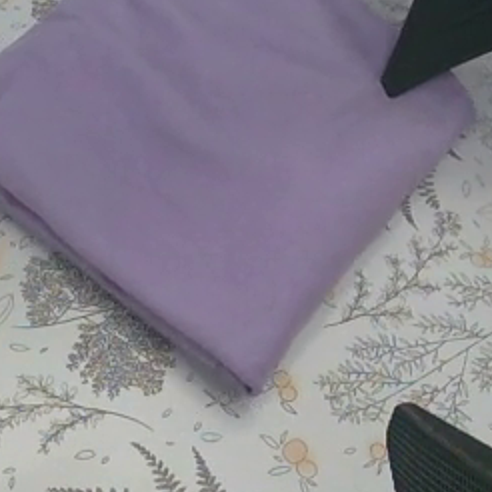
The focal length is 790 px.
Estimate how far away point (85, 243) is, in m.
0.377
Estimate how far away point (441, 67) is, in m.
0.449
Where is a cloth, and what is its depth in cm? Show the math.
Location: (191, 131)
Edges: (63, 2), (361, 250)
Apparent size = sqrt((361 - 63)^2 + (250 - 2)^2) = 388 px
Physical size ≈ 21.6 cm
Depth = focal length * physical size / apparent size = 790 * 21.6 / 388 = 44.0 cm
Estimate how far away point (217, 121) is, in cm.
42.7
